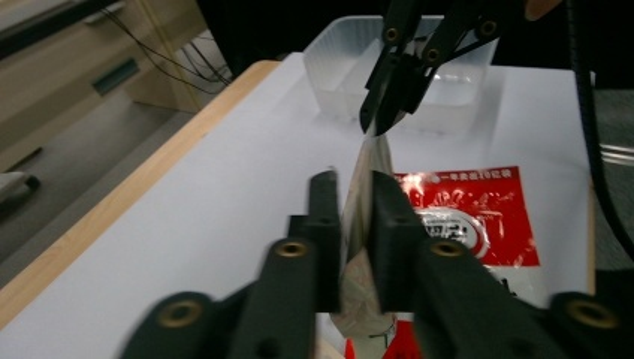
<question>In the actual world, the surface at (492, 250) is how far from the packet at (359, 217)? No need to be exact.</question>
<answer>My estimate is 0.25 m.</answer>
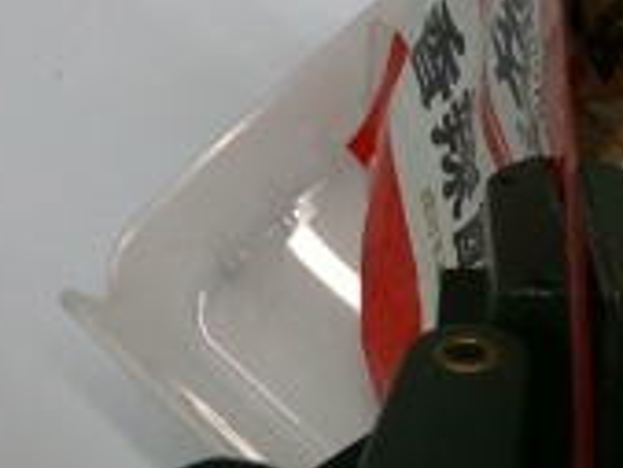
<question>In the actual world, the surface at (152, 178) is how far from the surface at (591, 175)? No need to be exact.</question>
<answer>My estimate is 0.22 m.</answer>
